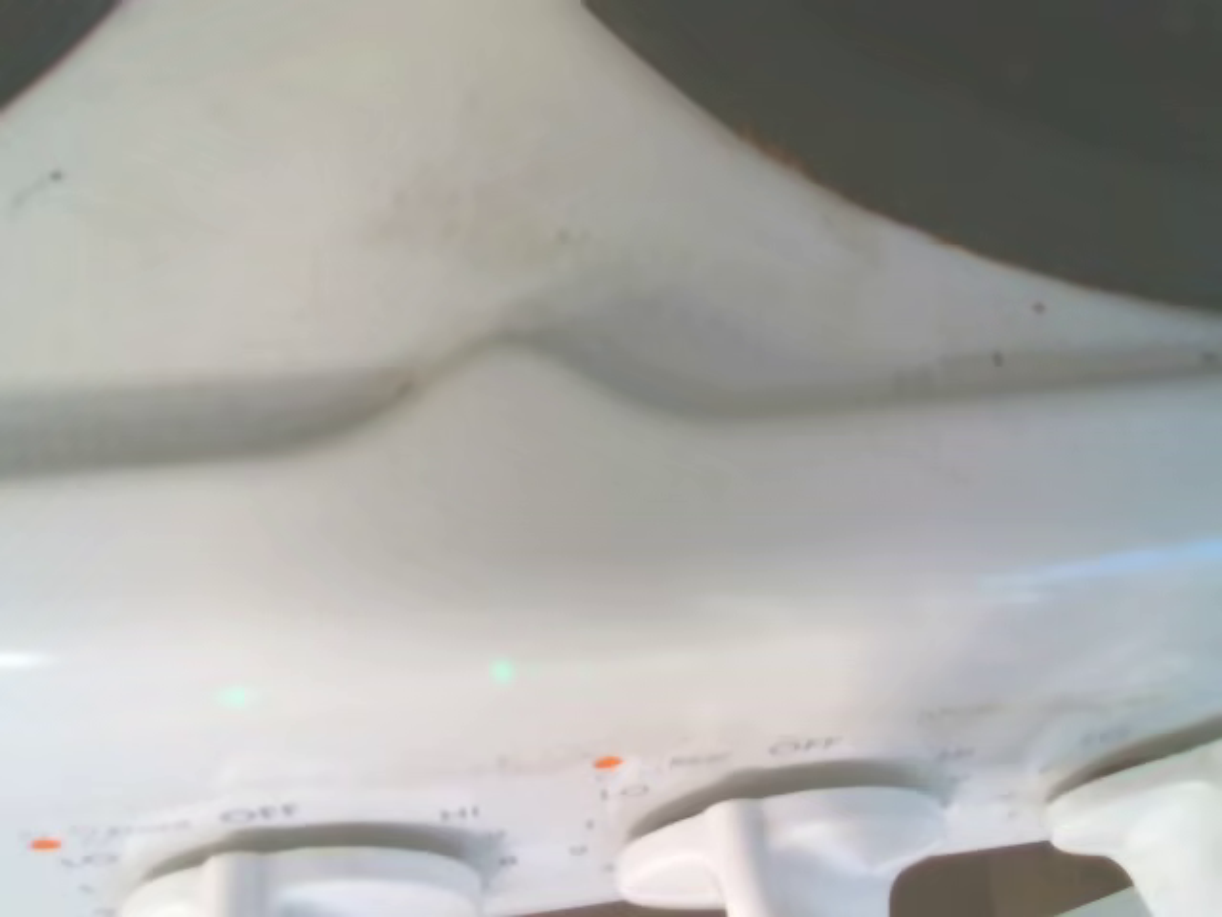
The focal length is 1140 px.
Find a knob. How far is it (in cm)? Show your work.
Position in the image: (821, 851)
Edges: (623, 852), (928, 852)
Apparent span = 928 − 623 = 305 px
Physical span ≈ 4.5 cm
Distance from the camera = focal length × physical span ÷ apparent span = 1140 × 4.5 ÷ 305 = 16.8 cm
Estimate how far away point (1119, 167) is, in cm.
14.3
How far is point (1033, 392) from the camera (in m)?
0.132
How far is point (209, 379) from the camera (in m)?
0.128
